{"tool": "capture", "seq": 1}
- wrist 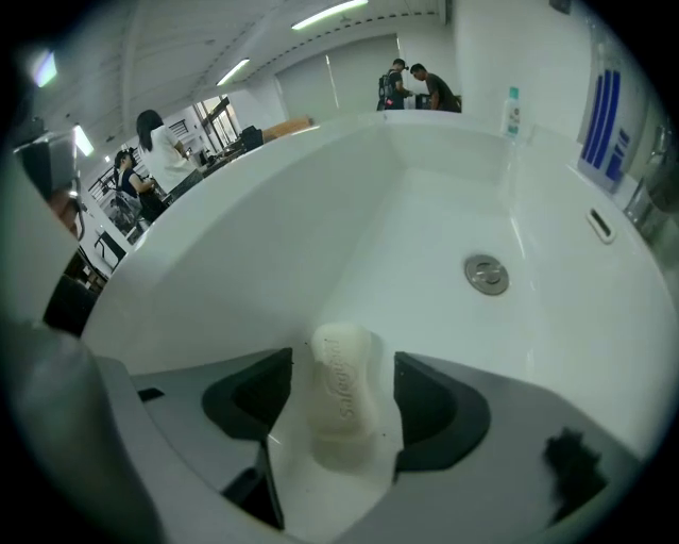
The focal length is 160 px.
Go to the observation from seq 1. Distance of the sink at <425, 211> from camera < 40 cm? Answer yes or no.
Yes
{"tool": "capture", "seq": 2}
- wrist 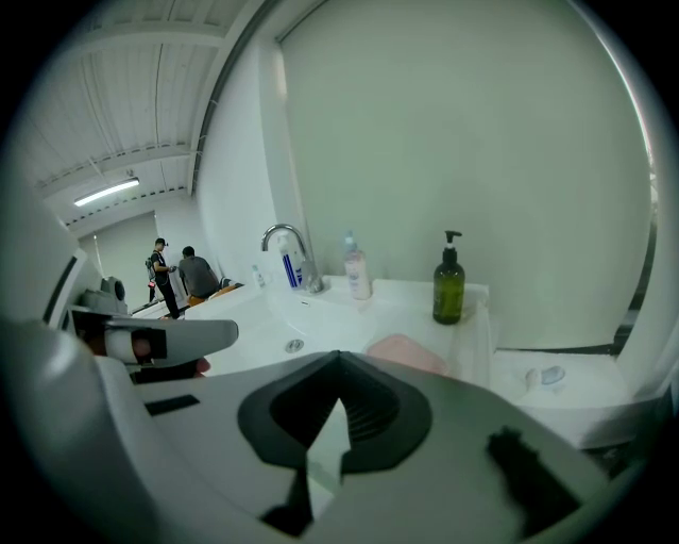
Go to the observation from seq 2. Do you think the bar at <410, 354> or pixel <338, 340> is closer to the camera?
Of the bar at <410, 354> and pixel <338, 340>, the camera is closer to the bar at <410, 354>.
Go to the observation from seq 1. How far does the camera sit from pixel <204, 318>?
Pixel <204, 318> lies at roughly 9.8 cm from the camera.
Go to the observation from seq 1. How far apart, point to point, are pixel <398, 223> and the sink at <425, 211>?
The distance from pixel <398, 223> to the sink at <425, 211> is 6.1 cm.
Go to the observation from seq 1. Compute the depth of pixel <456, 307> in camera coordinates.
Pixel <456, 307> sits 15.5 cm from the camera.
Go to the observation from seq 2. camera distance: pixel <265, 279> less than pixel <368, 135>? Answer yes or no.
No
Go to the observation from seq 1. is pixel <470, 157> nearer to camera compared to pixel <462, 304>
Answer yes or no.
No
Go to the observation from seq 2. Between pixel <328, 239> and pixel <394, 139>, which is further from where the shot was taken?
In terms of distance to the camera, between pixel <394, 139> and pixel <328, 239> the larger belongs to pixel <328, 239>.
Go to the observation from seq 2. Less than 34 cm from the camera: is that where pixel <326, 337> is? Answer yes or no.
No
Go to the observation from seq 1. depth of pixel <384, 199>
The image puts pixel <384, 199> at a depth of 27.4 cm.
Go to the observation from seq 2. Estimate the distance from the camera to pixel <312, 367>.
The image puts pixel <312, 367> at a depth of 8.3 cm.
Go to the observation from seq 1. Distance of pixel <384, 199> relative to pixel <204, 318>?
Measured point to point, pixel <204, 318> and pixel <384, 199> are 30.4 cm apart.
